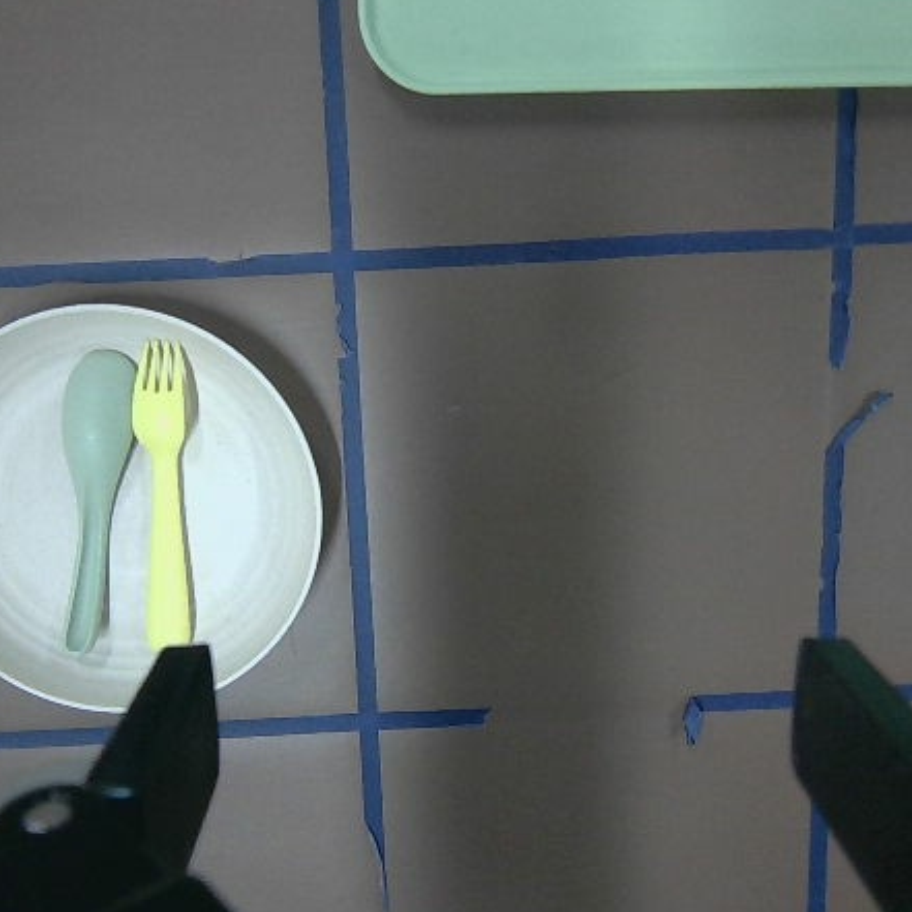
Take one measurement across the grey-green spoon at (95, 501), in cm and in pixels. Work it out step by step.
True size ≈ 15.1 cm
Opposite edges: (91, 646), (100, 351)
Size in pixels = √((100 - 91)² + (646 - 351)²) = 295 px
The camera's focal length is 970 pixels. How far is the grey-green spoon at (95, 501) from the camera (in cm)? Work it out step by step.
Depth = focal length × true size / size in pixels = 970 × 15.1 / 295 = 49.7 cm
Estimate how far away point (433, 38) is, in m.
0.44
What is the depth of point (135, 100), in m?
0.45
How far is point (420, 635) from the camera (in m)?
0.50
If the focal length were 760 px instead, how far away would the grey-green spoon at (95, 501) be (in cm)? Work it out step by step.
Depth = focal length × true size / size in pixels = 760 × 15.1 / 295 = 38.9 cm
